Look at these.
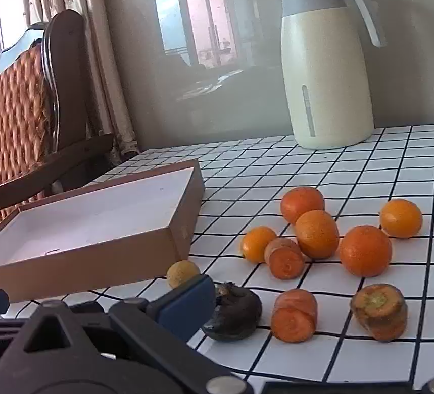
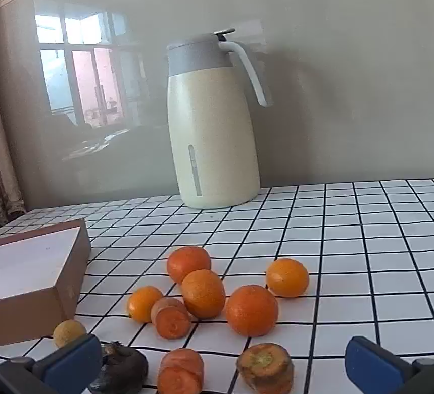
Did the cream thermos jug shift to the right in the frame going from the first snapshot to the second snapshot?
no

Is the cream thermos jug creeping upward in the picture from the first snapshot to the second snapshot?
no

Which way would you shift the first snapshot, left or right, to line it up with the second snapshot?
left

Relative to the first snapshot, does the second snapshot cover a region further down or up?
up

